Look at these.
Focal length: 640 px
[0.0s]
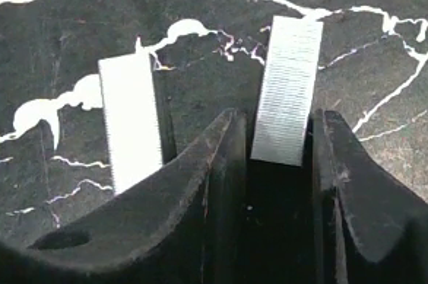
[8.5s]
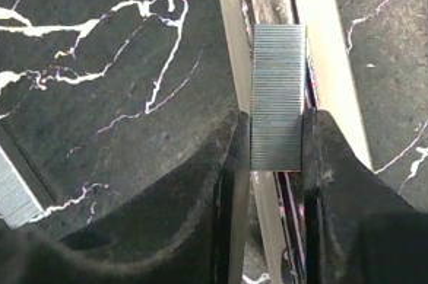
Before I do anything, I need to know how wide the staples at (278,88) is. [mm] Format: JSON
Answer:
{"answer_mm": 13}
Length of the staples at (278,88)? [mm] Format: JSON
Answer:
{"answer_mm": 35}
